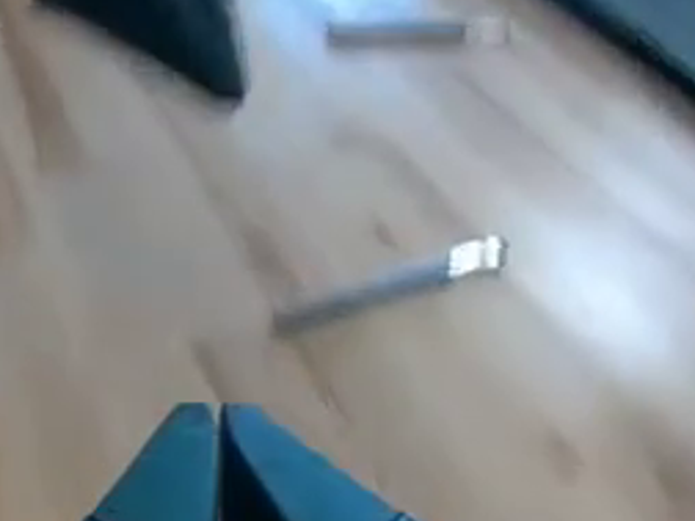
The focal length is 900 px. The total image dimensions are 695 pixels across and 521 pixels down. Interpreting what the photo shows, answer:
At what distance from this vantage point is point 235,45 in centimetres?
30.3

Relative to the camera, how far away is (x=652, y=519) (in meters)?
0.382

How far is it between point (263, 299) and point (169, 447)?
13.22 inches

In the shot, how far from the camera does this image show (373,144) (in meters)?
0.543

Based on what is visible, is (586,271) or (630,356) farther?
(586,271)

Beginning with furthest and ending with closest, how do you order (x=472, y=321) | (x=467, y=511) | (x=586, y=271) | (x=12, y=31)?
(x=12, y=31)
(x=586, y=271)
(x=472, y=321)
(x=467, y=511)

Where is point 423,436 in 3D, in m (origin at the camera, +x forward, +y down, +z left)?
(0.385, 0.073, -0.029)

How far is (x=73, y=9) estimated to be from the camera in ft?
0.999

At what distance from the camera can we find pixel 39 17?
575mm

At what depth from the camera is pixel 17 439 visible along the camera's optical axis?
1.080ft

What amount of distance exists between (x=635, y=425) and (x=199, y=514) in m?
0.374

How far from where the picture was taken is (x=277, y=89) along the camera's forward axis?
22.28 inches

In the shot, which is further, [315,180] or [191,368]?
[315,180]

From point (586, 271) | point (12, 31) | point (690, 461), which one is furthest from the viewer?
point (12, 31)

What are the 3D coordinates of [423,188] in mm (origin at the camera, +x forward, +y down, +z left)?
(519, -39, -39)

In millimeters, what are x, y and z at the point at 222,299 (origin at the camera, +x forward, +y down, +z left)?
(416, 18, 59)

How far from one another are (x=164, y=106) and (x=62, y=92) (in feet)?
0.200

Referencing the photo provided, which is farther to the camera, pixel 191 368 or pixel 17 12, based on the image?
pixel 17 12

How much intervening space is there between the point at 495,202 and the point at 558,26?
24.5cm

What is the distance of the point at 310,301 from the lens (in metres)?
0.429

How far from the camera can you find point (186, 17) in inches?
11.62

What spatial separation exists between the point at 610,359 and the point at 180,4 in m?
0.266

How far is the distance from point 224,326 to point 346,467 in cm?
8.6
